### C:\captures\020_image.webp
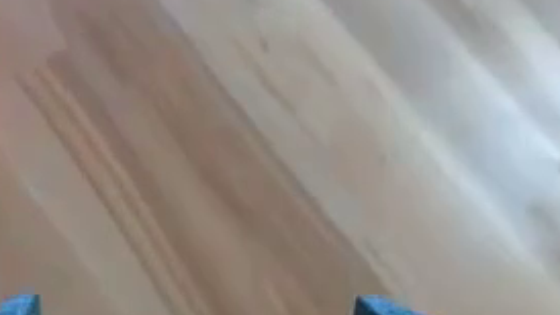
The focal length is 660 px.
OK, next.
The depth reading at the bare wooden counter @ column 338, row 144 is 23.7 centimetres.
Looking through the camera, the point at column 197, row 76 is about 22.3 centimetres away.
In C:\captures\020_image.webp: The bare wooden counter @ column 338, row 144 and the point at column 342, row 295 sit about 5.3 centimetres from each other.
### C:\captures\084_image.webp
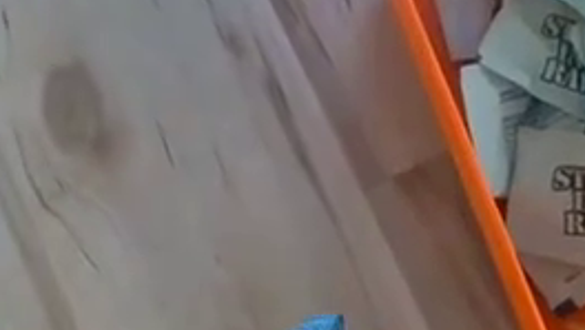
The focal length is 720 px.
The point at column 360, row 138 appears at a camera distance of 21.9 centimetres.
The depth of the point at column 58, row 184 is 22.8 centimetres.
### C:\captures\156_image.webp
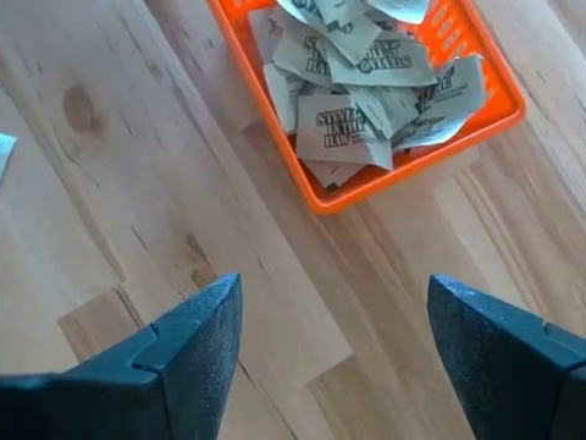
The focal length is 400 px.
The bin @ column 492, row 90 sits 18.9 centimetres from the camera.
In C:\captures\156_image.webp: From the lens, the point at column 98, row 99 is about 23.7 centimetres away.
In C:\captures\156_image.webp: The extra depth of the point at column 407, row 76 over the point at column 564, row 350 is 14.5 centimetres.
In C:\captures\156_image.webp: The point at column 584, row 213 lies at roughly 23.5 centimetres from the camera.
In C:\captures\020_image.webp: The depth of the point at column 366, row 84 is 25.4 centimetres.
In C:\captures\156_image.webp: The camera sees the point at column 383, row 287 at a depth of 22.8 centimetres.
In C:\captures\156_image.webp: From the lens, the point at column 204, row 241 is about 22.9 centimetres away.
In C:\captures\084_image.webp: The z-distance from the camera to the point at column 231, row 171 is 22.2 centimetres.
